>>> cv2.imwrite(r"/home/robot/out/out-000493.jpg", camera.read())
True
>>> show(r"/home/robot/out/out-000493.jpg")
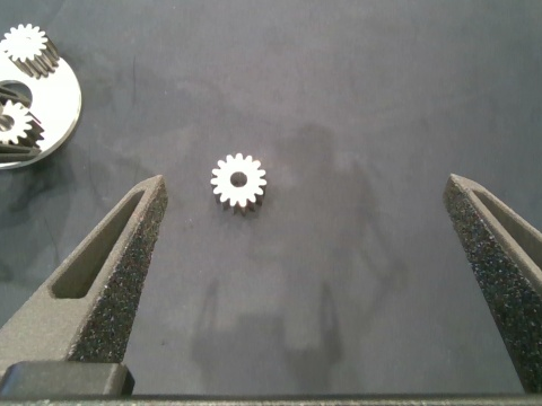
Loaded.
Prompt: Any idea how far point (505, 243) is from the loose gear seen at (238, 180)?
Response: I get 270 millimetres.

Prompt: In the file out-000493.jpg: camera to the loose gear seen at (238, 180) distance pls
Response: 345 millimetres or so.

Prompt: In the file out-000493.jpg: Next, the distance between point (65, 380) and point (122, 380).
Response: I'd say 9 millimetres.

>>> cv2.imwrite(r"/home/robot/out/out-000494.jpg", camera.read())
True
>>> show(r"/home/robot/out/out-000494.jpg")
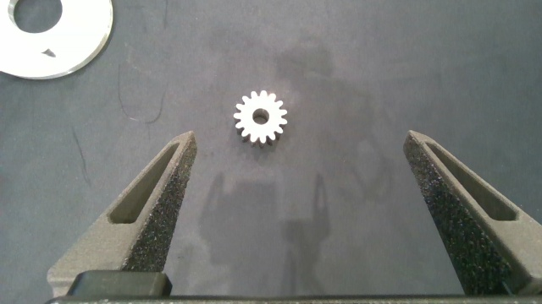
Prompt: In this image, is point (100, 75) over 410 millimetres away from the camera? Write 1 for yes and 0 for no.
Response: 0

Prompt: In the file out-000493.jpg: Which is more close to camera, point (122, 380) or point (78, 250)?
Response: Point (122, 380), by the look of it.

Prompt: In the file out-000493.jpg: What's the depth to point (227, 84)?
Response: Somewhere near 391 millimetres.

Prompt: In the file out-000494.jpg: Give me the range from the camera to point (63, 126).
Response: Estimated at 270 millimetres.

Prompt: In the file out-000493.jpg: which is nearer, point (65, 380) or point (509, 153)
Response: Pretty sure it's point (65, 380).

